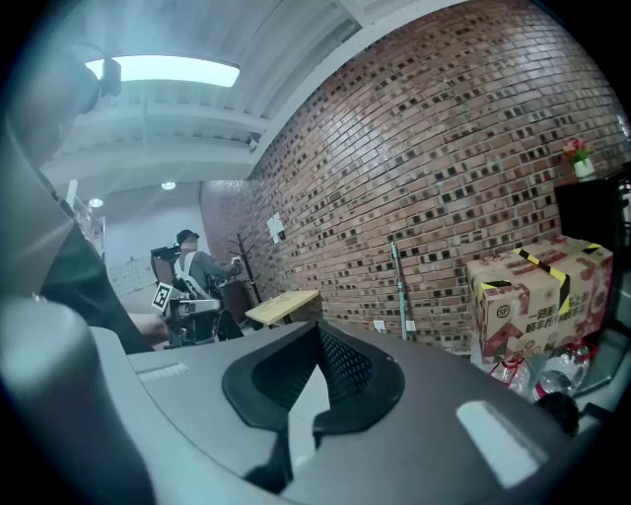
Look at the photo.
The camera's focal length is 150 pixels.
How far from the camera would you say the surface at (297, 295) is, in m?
1.578 m
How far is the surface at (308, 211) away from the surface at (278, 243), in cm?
64.2 cm
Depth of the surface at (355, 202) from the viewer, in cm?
101.6 cm
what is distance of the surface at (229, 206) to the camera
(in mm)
2712 mm
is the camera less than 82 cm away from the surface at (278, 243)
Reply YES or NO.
NO
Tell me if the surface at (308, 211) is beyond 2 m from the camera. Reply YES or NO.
NO
